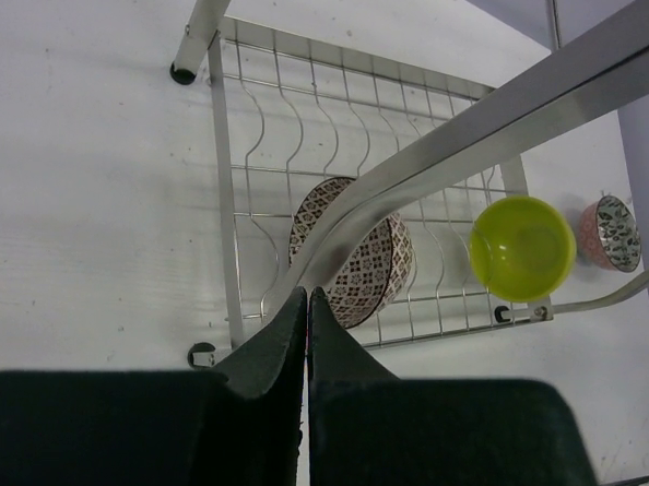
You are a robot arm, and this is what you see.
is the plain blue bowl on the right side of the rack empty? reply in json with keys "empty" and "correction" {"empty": true, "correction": "the plain bowl on the right is yellow-green, not blue"}
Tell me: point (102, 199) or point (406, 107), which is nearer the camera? It's point (102, 199).
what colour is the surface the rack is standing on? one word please white
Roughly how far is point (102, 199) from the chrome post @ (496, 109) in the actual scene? About 32.2 centimeters, straight-line.
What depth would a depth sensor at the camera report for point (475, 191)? The camera is 57.2 centimeters from point (475, 191).
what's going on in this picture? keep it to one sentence a dark gripper is pointing down at a metal wire dish rack on a white surface, with a patterned bowl in the rack, a lime green bowl at its right end and a small patterned cup or bowl just beyond it.
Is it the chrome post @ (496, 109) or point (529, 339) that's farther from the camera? Point (529, 339) is the more distant one.
